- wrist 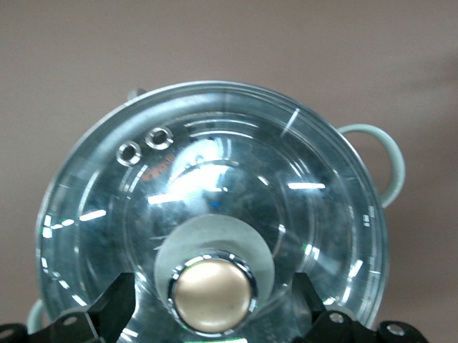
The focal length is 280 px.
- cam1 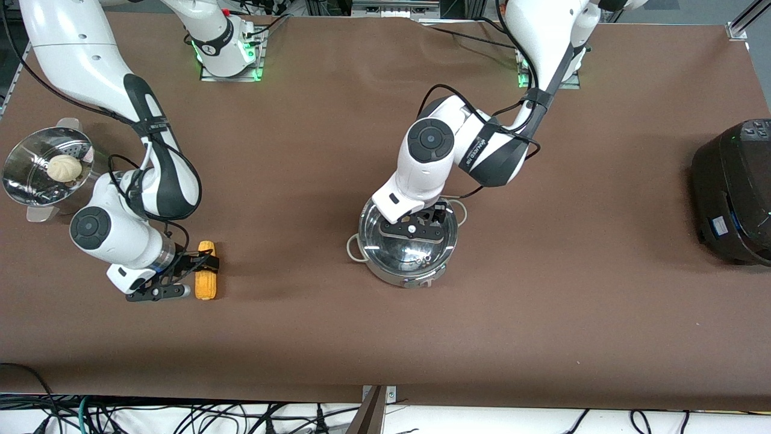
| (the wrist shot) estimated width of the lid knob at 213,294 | 3.9 centimetres |
